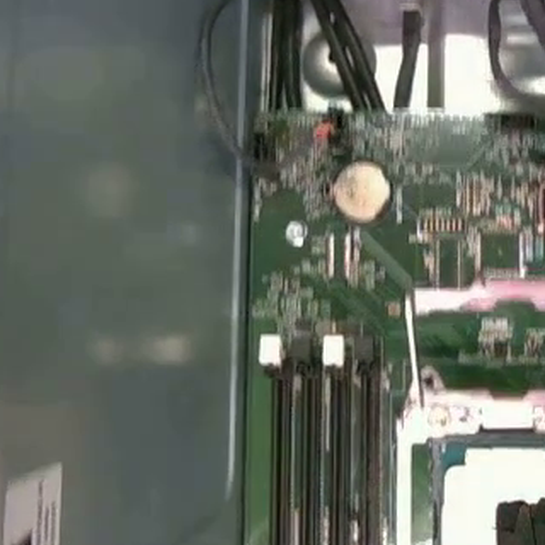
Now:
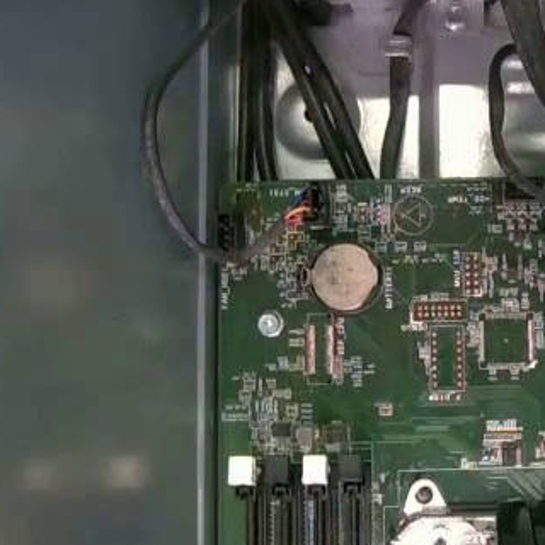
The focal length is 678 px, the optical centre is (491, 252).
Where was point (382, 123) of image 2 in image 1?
[395, 68]
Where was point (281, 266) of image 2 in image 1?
[306, 184]
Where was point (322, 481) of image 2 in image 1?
[339, 361]
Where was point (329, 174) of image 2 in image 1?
[349, 108]
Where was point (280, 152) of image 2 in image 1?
[305, 90]
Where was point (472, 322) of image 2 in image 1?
[471, 235]
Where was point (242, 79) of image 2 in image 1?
[274, 27]
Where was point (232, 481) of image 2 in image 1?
[262, 359]
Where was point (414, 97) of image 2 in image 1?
[424, 45]
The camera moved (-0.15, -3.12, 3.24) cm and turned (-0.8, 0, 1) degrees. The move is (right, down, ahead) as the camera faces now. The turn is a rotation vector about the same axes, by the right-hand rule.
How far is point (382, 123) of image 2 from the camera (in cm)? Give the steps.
Same point in image 1: (395, 68)
Lens distortion: small
With the camera's turn undone = (395, 68) rotated by (0.8, 0, -1) degrees = (391, 60)
Disparity in y = 60 - 123 = -63 px
Pixels from centre = 60 - 252 = -192 px
Depth = (focal length * move down - pixels from centre * move ahead) / disparity = (678 * (-3.12) - (-192) * 3.24) / (-63) = (-2115.36 - (-622.08)) / (-63) = -1493.28 / (-63) = 23.7 cm
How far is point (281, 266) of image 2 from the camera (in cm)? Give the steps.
Same point in image 1: (306, 184)
Lens distortion: small
With the camera's turn undone = (306, 184) rotated by (0.8, 0, -1) degrees = (304, 178)
Disparity in y = 178 - 266 = -88 px
Pixels from centre = 178 - 252 = -74 px
Depth = (focal length * move down - pixels from centre * move ahead) / disparity = (678 * (-3.12) - (-74) * 3.24) / (-88) = (-2115.36 - (-239.76)) / (-88) = -1875.6 / (-88) = 21.3 cm
